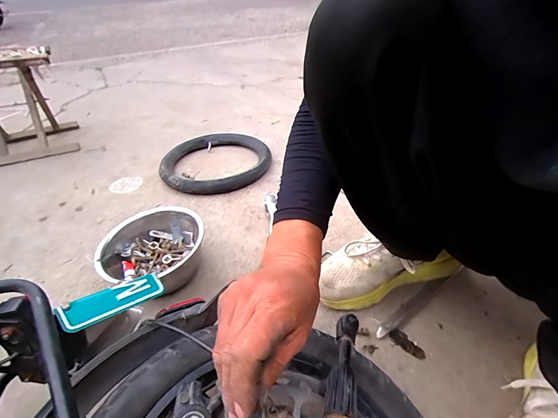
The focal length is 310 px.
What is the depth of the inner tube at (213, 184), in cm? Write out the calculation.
Opposite edges: (159, 172), (272, 155)
Physical span ~ 34.3 cm
Span in the image = sqrt((272 - 159)**2 + (172 - 155)**2) = 114 px
Distance from the camera = focal length * physical span / span in the image = 310 * 34.3 / 114 = 93.3 cm
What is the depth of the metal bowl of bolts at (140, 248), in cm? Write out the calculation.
Opposite edges: (93, 256), (201, 256)
Physical span ~ 19.9 cm
Span in the image = 201 - 93 = 108 px
Distance from the camera = focal length * physical span / span in the image = 310 * 19.9 / 108 = 57.1 cm
